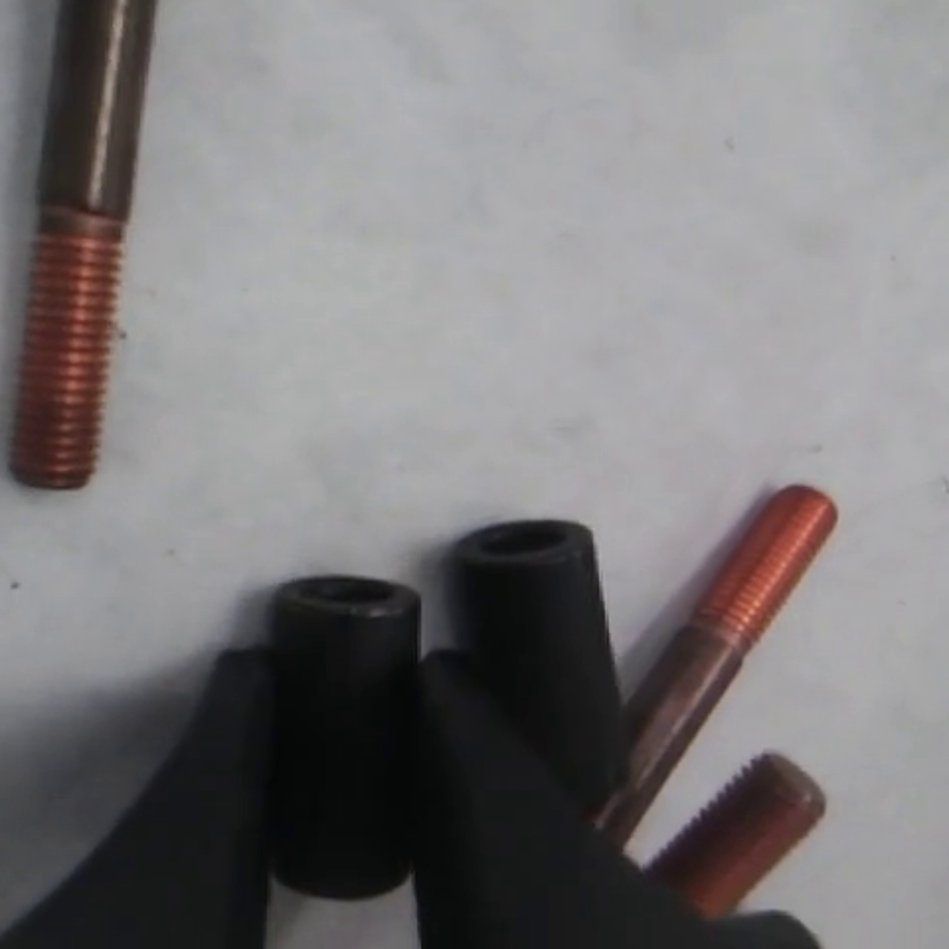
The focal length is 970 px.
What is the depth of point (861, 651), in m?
0.159
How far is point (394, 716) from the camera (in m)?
0.106
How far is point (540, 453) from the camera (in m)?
0.132
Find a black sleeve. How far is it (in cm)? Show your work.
Pixel: (343, 742)
Endpoints: (344, 576), (344, 898)
Size in pixels = 898 - 576 = 322 px
True size ≈ 3.5 cm
Depth = focal length × true size / size in pixels = 970 × 3.5 / 322 = 10.5 cm
